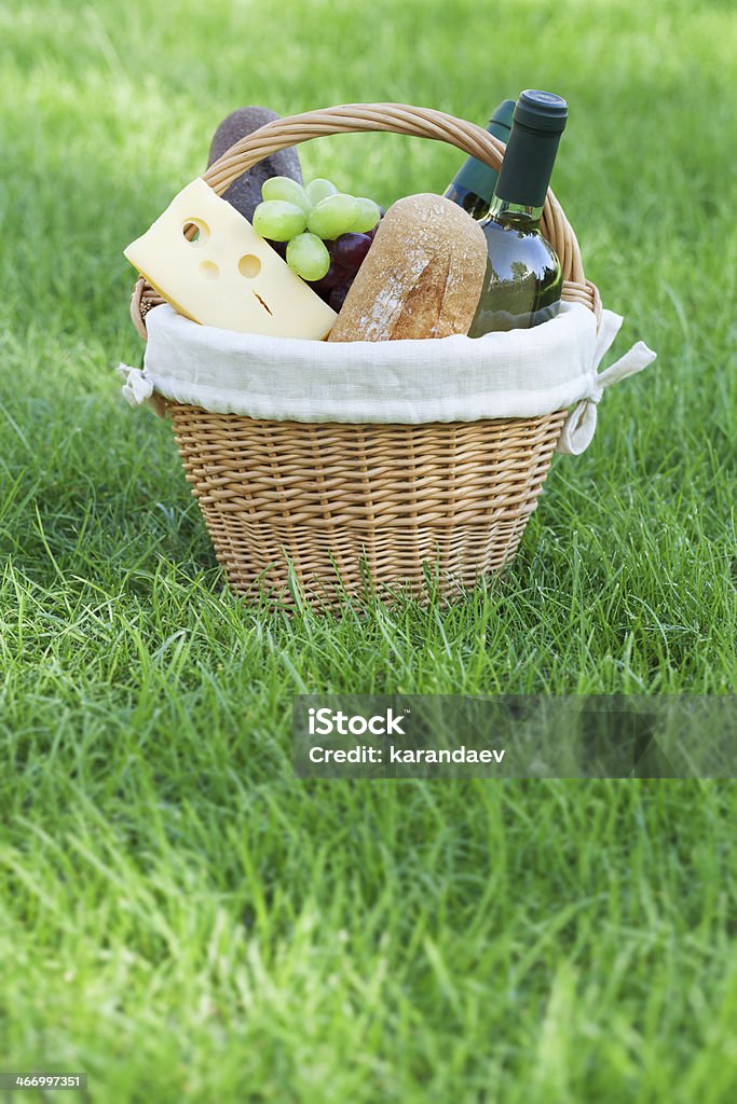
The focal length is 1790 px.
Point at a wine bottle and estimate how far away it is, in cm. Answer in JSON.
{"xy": [519, 222], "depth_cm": 110.0}
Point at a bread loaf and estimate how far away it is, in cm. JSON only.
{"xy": [417, 275], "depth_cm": 106.6}
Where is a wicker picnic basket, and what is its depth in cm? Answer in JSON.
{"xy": [366, 470], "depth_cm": 108.3}
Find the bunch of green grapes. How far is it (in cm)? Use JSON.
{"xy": [317, 232], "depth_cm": 111.9}
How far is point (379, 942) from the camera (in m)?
0.904
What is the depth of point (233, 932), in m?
0.901
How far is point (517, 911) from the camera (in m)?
0.910
